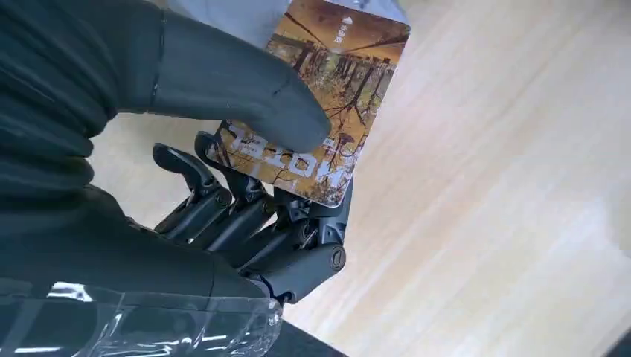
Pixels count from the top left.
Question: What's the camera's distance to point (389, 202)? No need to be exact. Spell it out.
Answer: two hundred thirty-four millimetres

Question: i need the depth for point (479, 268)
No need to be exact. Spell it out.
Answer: two hundred seventy-two millimetres

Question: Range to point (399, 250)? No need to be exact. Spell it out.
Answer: two hundred forty-eight millimetres

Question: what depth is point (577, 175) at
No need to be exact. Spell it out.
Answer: two hundred sixty-eight millimetres

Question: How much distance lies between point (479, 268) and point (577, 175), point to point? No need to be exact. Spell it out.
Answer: one hundred thirteen millimetres

